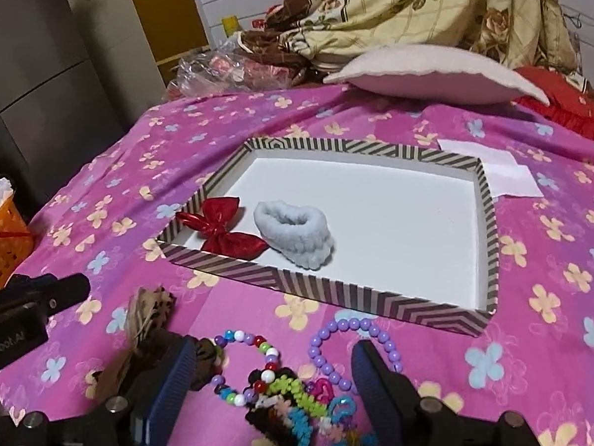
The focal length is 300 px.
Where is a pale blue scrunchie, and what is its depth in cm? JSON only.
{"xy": [298, 233], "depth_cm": 25.6}
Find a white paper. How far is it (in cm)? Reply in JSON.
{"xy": [506, 169], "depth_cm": 30.6}
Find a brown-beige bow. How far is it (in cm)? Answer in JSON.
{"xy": [147, 318], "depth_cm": 25.6}
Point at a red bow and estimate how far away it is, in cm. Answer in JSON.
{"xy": [239, 246], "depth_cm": 30.8}
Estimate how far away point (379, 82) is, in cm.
44.2
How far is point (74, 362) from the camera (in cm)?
27.5
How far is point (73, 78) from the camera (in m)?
0.984
